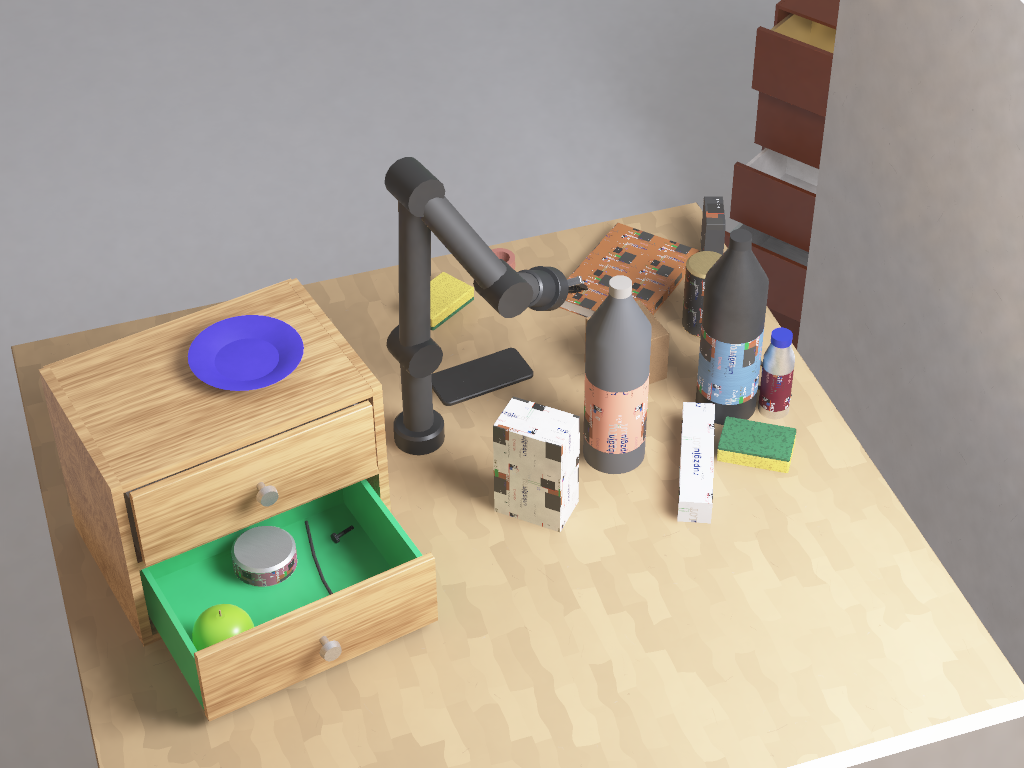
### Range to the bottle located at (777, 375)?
2.69m

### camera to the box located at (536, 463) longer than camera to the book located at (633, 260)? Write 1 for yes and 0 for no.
0

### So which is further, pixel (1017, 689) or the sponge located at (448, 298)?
The sponge located at (448, 298)

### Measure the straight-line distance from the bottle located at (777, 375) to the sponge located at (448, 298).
0.54m

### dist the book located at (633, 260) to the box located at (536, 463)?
0.59m

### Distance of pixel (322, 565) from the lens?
2.52m

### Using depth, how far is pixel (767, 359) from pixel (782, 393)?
0.06m

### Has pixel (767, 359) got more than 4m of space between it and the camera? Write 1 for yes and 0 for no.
0

